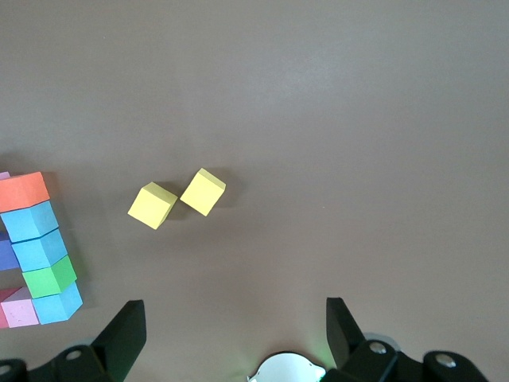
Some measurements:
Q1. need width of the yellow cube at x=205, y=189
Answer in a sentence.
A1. It measures about 5.9 cm.

